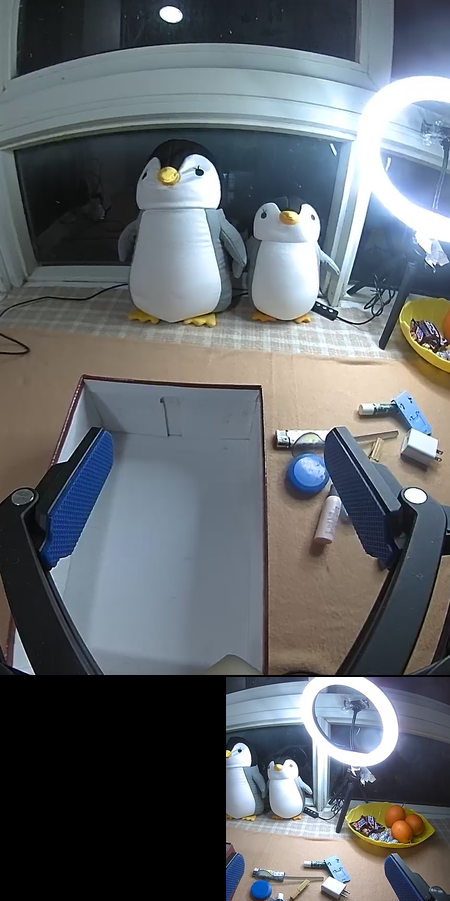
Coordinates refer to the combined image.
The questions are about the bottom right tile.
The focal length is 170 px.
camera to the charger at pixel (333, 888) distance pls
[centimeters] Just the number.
31.4
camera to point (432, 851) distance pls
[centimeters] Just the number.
45.4
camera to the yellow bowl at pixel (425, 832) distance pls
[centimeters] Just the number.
49.6
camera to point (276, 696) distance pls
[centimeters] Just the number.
44.6
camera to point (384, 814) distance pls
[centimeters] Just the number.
59.0
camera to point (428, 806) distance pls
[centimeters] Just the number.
67.5
